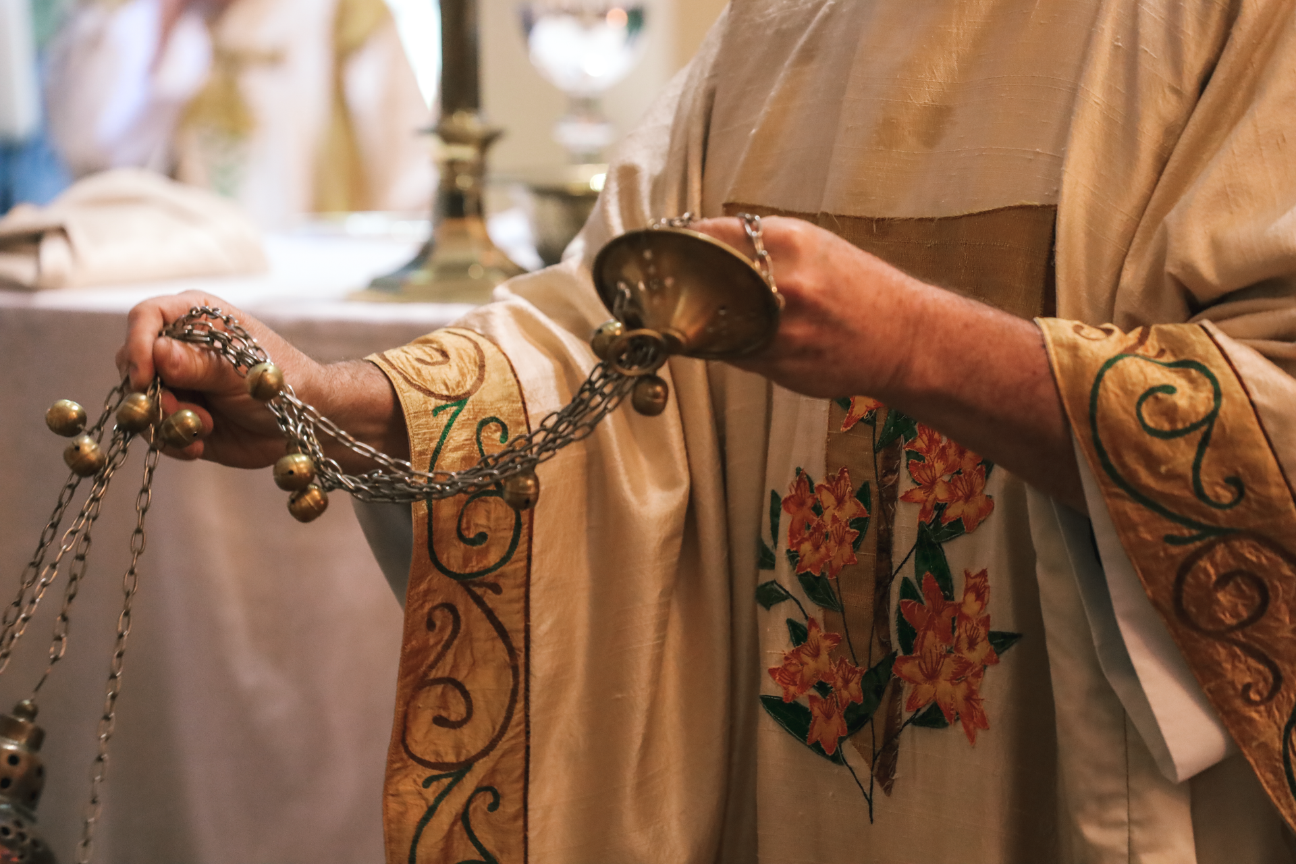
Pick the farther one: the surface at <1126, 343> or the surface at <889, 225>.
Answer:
the surface at <889, 225>
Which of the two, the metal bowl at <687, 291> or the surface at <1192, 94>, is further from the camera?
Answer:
the surface at <1192, 94>
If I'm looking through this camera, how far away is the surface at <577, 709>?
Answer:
~100.3cm
